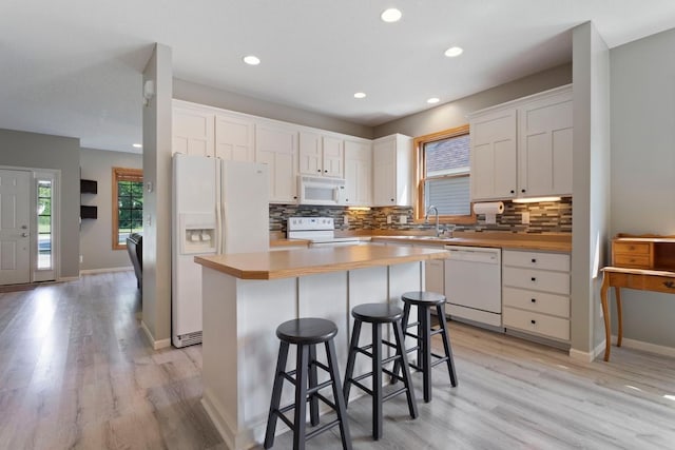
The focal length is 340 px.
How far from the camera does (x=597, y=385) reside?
2.26 metres

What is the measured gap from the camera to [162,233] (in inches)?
117

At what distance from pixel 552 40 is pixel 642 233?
1.80 m

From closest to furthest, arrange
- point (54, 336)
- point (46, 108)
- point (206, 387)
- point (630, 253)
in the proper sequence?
1. point (206, 387)
2. point (630, 253)
3. point (54, 336)
4. point (46, 108)

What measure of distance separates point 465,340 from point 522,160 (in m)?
1.85

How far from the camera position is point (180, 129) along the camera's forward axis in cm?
344

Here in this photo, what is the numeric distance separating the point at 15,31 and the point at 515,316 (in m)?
4.88

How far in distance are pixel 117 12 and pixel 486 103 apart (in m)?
3.68

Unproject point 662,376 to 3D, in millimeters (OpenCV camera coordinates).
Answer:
(2274, 1062, 2363)

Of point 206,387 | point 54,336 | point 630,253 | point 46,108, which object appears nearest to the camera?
point 206,387

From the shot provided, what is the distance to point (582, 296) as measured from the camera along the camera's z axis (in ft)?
8.73

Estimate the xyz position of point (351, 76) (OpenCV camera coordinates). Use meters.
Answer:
(0.15, -1.59, 3.62)

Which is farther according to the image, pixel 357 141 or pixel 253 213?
pixel 357 141

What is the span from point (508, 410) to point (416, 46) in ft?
9.36

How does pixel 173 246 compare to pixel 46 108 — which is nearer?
pixel 173 246

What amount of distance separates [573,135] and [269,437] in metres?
3.04

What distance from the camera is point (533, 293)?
3.00 meters

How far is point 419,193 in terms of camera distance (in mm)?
4840

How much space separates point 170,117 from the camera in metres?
3.00

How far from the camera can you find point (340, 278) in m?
2.05

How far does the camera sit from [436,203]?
464 cm

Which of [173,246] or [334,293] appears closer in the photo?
[334,293]

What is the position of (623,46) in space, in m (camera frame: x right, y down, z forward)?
(2.48, -1.54, 2.93)
